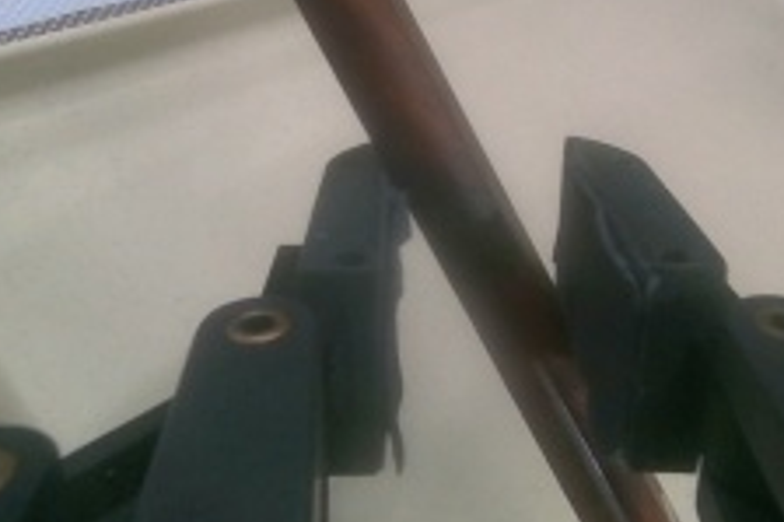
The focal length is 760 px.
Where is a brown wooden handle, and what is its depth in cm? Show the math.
Pixel: (400, 71)
Edge pixels: (453, 283), (531, 242)
Size in the image = √((531 - 453)² + (283 - 242)²) = 88 px
Real size ≈ 1.1 cm
Depth = focal length × real size / size in the image = 760 × 1.1 / 88 = 9.5 cm
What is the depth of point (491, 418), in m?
0.154
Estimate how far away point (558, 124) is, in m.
0.224
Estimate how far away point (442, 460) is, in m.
0.144
